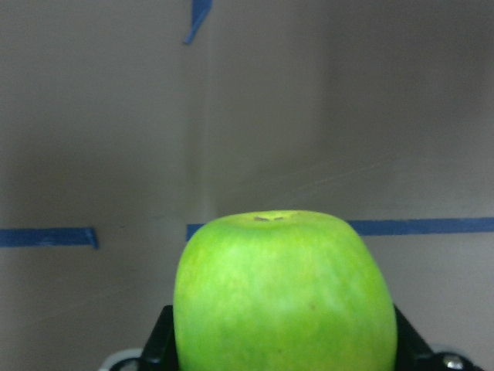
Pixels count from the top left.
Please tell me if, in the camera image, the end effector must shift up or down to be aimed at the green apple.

I'd say up.

